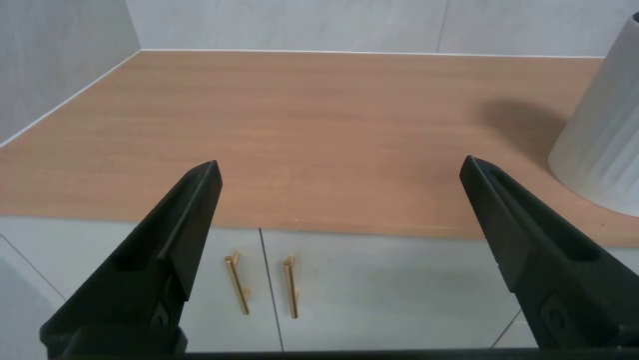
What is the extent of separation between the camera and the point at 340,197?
14.91 inches

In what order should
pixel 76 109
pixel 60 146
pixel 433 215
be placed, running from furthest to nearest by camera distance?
pixel 76 109 > pixel 60 146 > pixel 433 215

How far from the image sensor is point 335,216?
1.164 ft

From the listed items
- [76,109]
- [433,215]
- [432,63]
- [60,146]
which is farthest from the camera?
[432,63]

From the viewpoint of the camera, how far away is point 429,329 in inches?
21.36

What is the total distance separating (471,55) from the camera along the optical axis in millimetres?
793

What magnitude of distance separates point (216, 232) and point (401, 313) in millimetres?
320

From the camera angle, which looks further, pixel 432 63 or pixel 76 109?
pixel 432 63

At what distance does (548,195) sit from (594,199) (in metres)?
0.049

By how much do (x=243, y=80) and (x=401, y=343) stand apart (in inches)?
23.61

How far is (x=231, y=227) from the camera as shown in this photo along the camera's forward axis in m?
0.381

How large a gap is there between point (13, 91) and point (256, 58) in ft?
1.494

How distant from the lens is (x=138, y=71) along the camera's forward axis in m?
0.700

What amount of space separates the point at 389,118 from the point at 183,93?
38.7 centimetres

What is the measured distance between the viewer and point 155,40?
2.660ft

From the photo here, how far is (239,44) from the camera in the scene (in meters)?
0.806

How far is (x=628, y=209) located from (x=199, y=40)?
2.891 feet

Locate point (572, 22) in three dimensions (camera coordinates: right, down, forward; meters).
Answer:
(0.587, -0.369, 0.726)

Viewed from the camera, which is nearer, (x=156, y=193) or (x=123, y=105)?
(x=156, y=193)

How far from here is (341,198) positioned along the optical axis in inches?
14.85

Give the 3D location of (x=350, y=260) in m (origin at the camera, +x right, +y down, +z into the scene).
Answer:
(0.043, 0.099, 0.413)

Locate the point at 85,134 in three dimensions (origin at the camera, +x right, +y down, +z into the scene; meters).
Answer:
(-0.359, -0.075, 0.492)
